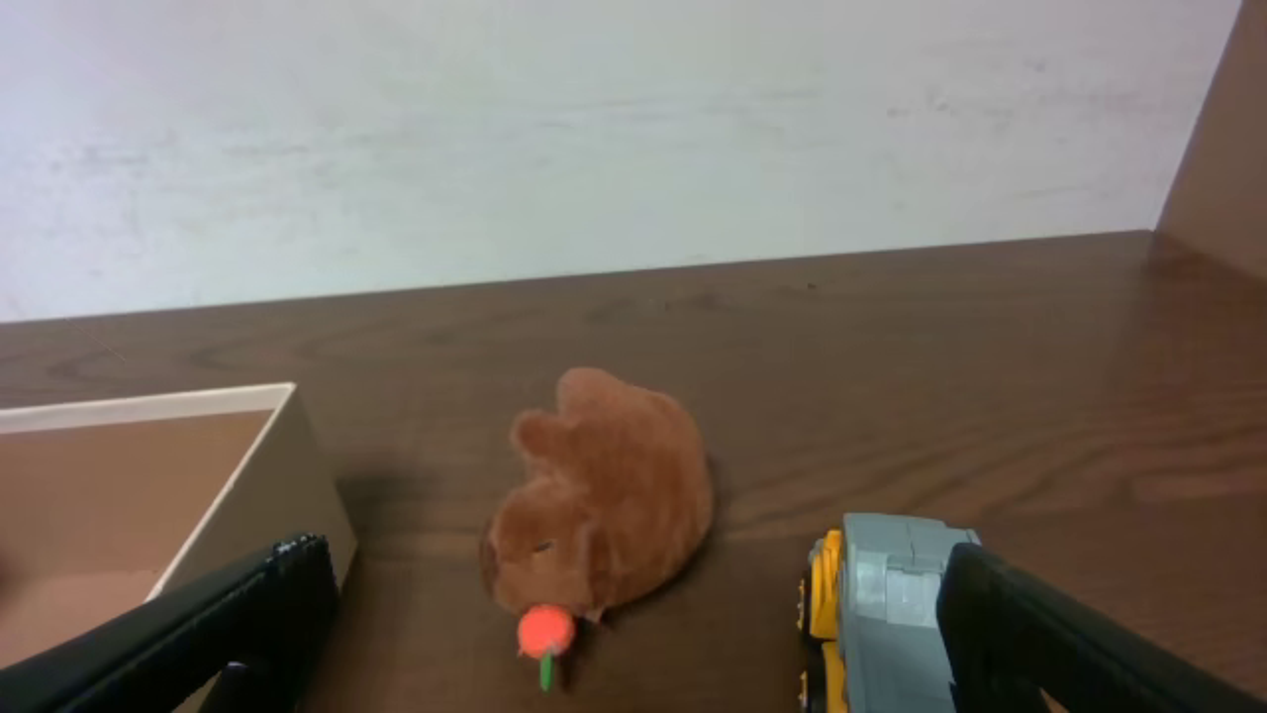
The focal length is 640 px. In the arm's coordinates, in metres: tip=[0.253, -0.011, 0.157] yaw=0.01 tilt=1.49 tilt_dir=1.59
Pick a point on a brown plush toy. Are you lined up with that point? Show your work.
Brown plush toy: pixel (600, 525)
Where the gripper would land if it went straight down: below the image
Offset right in the image ≈ -0.024 m
Offset up in the image ≈ 0.125 m
Image right, in the arm's axes = (cos(yaw), sin(yaw)) = (cos(0.01), sin(0.01)) = (1.000, 0.010)
Image up, in the arm's axes = (-sin(yaw), cos(yaw)) = (-0.010, 1.000)
Move = offset right · image right + offset up · image up = -0.024 · (1.000, 0.010) + 0.125 · (-0.010, 1.000) = (-0.025, 0.125) m
Target = tip + move = (0.253, -0.011) + (-0.025, 0.125) = (0.228, 0.114) m
Distance to move = √((-0.025)² + 0.125²) = 0.127 m
Lined up (within 0.02 m)? 0.127 ≥ 0.02, so no
